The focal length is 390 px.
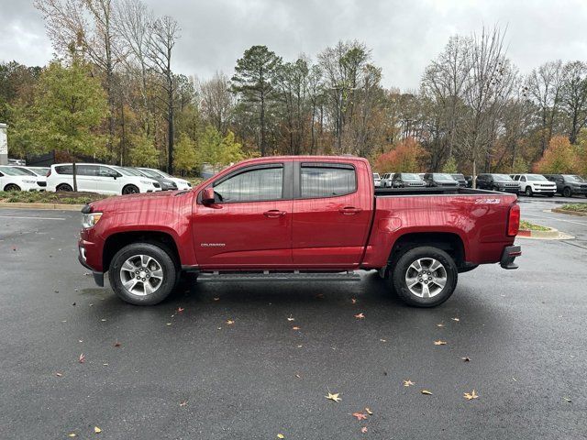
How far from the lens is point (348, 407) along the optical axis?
299cm

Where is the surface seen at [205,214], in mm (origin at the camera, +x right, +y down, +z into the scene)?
(-1096, -63, 4895)

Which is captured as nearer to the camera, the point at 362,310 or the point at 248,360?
the point at 248,360

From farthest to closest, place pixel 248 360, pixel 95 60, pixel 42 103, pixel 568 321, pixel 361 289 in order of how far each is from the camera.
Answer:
pixel 95 60
pixel 42 103
pixel 361 289
pixel 568 321
pixel 248 360

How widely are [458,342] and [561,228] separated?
1164 centimetres

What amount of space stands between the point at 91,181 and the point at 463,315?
18621 millimetres

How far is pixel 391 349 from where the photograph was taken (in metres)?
3.96

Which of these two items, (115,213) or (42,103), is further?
(42,103)

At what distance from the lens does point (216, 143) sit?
1522 inches

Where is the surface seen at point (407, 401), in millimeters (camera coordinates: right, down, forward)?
(898, 1425, 3078)

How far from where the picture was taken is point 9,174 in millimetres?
19625

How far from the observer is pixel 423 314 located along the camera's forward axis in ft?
16.2

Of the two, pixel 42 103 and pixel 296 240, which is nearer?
pixel 296 240

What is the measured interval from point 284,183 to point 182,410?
2930 mm

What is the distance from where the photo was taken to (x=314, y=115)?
5688 centimetres

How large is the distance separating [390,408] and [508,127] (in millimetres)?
47499

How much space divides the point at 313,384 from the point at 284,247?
200cm

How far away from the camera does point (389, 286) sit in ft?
19.4

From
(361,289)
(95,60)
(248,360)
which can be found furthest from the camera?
(95,60)

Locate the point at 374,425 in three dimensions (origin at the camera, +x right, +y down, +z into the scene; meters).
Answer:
(0.58, 1.46, 2.78)

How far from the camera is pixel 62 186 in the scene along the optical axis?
1903cm

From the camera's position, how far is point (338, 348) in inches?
156

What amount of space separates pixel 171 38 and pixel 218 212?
36.6 metres
